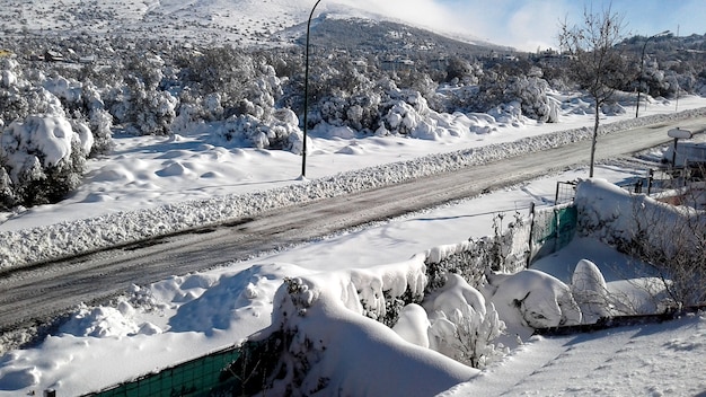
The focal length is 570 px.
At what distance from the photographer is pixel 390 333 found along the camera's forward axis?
6895mm

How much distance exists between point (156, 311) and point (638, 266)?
11.6 meters

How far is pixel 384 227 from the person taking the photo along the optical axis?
53.7 ft

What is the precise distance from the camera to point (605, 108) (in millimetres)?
52812

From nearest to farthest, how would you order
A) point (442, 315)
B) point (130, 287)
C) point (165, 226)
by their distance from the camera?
point (442, 315)
point (130, 287)
point (165, 226)

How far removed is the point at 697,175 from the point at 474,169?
8785mm

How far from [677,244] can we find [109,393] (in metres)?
9.29

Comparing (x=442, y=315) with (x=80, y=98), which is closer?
(x=442, y=315)

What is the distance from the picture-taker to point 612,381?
518 cm

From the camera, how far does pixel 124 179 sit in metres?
20.0

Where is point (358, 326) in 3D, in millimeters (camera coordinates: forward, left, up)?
(7113, -63, -1584)

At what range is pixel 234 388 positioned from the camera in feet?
22.2

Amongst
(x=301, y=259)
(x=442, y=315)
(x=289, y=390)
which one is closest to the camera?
(x=289, y=390)

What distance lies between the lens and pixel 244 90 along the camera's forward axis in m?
37.0

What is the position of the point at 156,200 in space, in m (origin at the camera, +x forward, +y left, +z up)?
(18.08, 6.19, -0.05)

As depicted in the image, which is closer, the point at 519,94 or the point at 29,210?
the point at 29,210

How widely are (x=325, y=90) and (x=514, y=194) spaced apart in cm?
1916

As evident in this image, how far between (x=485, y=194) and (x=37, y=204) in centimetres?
1497

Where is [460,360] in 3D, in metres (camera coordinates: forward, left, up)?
(8.05, -1.51, -2.27)

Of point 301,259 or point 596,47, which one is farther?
point 596,47

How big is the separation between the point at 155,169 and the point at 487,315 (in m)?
15.9

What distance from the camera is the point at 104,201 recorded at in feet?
58.0

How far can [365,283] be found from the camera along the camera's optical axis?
30.5ft
